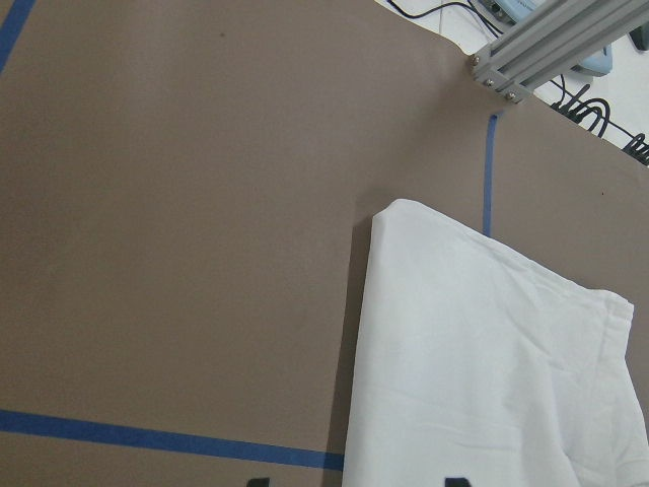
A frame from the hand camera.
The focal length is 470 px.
Camera-to-pixel (416, 72) range in inches? A rough figure will do. Write numbers in words. -> eighteen inches
is pixel (90, 267) further away than 7.8 inches from cam -> yes
Is distance camera to pixel (189, 176) smaller than 5.9 inches? -> no
How far would I have to move to get from pixel (39, 337) to pixel (223, 302) in a straight line in inches? A rough figure will do. Write numbers in words. -> four inches
